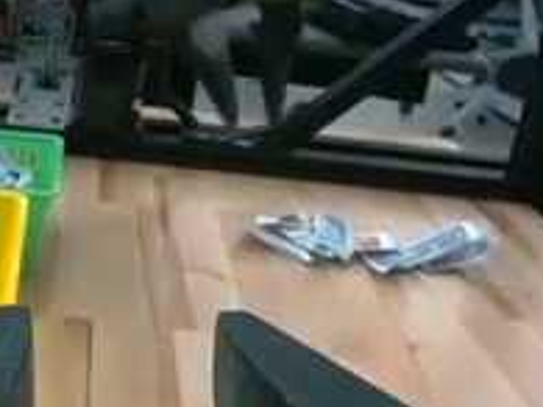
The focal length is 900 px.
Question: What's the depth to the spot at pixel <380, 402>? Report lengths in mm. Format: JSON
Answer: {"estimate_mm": 85}

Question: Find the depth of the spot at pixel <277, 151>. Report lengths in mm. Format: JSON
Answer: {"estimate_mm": 767}

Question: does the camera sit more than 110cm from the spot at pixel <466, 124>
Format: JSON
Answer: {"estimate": false}

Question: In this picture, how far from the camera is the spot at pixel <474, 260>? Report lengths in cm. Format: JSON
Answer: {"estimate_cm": 68.9}

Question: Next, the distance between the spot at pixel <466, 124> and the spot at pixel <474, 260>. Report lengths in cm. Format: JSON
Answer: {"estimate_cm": 19.3}

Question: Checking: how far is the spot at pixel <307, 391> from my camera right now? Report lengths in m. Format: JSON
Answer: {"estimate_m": 0.085}

